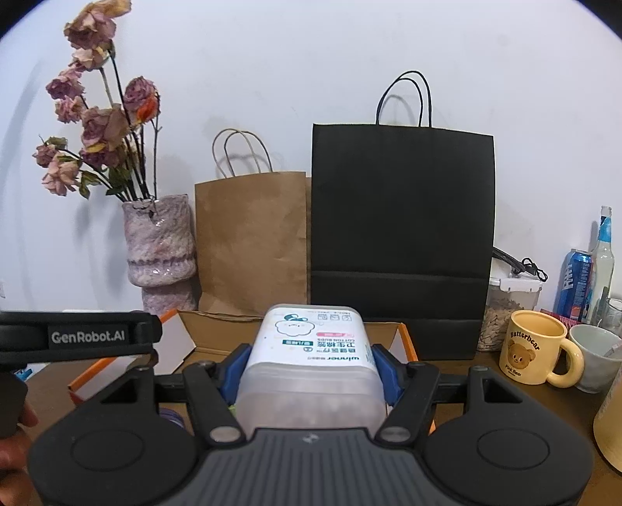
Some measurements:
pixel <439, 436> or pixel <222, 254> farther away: pixel <222, 254>
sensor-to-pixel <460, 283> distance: 36 centimeters
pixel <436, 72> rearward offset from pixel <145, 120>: 11 centimeters
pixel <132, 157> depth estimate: 39 centimeters
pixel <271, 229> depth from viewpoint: 43 centimeters
